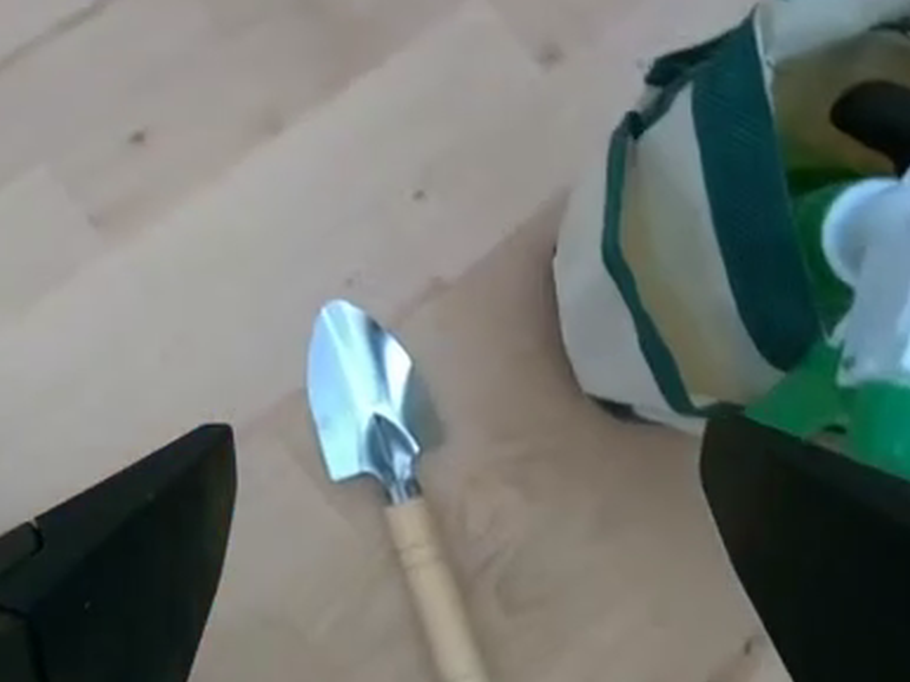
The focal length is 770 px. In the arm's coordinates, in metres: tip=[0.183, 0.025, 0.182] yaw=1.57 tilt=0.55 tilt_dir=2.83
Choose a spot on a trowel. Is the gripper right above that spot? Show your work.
Trowel: pixel (368, 399)
Going straight down, the gripper lands at: (330, 447)
Offset right in the image: about 0.015 m
Offset up in the image: about 0.019 m
Image right, in the arm's axes = (cos(yaw), sin(yaw)) = (cos(1.57), sin(1.57)) = (0.001, 1.000)
Image up, in the arm's axes = (-sin(yaw), cos(yaw)) = (-1.000, 0.001)
Move = offset right * image right + offset up * image up = 0.015 * (0.001, 1.000) + 0.019 * (-1.000, 0.001) = (-0.019, 0.015) m
New position = tip + move = (0.183, 0.025) + (-0.019, 0.015) = (0.164, 0.040) m
Length of the move = sqrt((-0.019)^2 + 0.015^2) = 0.024 m
Lined up (within 0.02 m)? 0.024 >= 0.02, so no
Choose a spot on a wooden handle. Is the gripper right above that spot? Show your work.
Wooden handle: pixel (437, 595)
Going straight down, the gripper lands at: (330, 447)
Offset right in the image: about 0.039 m
Offset up in the image: about -0.055 m
Image right, in the arm's axes = (cos(yaw), sin(yaw)) = (cos(1.57), sin(1.57)) = (0.001, 1.000)
Image up, in the arm's axes = (-sin(yaw), cos(yaw)) = (-1.000, 0.001)
Move = offset right * image right + offset up * image up = 0.039 * (0.001, 1.000) + (-0.055) * (-1.000, 0.001) = (0.055, 0.039) m
New position = tip + move = (0.183, 0.025) + (0.055, 0.039) = (0.238, 0.064) m
Length of the move = sqrt(0.055^2 + 0.039^2) = 0.067 m
Lined up (within 0.02 m)? 0.067 >= 0.02, so no
